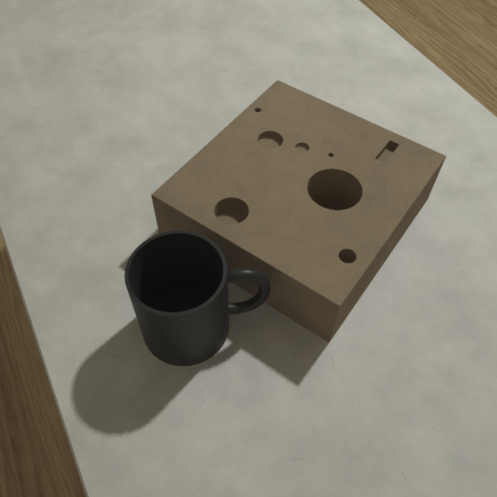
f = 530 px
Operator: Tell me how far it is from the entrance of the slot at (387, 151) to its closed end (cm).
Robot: 0.8 cm.
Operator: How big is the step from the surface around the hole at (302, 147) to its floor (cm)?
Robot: 0.4 cm.
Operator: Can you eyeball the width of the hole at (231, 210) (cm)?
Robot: 3.2 cm.
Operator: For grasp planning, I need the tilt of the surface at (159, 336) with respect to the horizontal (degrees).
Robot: 90°.
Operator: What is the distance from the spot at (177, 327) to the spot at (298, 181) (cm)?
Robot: 18.9 cm.
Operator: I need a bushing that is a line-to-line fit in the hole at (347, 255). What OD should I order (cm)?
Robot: 1.5 cm.
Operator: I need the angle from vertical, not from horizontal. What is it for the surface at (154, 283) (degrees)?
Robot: 0°.
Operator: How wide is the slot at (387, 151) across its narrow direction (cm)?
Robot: 1.1 cm.
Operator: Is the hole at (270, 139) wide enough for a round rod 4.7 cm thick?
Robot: No.
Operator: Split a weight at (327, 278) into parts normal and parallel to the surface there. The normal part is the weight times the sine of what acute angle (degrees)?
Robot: 90°.
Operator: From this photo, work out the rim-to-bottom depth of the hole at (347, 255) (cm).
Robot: 1.4 cm.
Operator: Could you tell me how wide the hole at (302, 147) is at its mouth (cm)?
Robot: 1.4 cm.
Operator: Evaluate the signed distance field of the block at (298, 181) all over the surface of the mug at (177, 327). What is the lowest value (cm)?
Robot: 0.8 cm.
